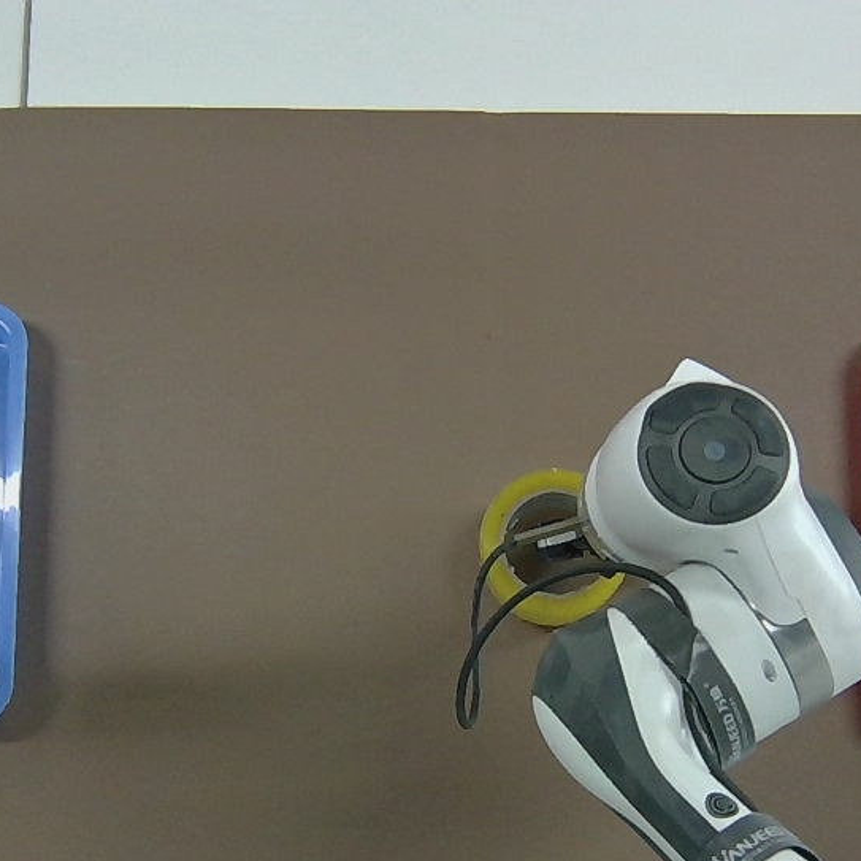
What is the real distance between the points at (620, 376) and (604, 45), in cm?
28.6
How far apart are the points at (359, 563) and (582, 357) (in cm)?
24.5
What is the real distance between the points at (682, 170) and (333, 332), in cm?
31.6
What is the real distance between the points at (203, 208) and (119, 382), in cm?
15.9
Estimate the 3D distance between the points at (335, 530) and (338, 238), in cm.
24.0
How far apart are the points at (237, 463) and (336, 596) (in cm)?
13.6
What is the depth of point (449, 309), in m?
0.880
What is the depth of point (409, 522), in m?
0.861
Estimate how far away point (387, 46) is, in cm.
91.4
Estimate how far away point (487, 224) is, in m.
0.887
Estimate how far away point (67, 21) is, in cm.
91.4
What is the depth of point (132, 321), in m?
0.882
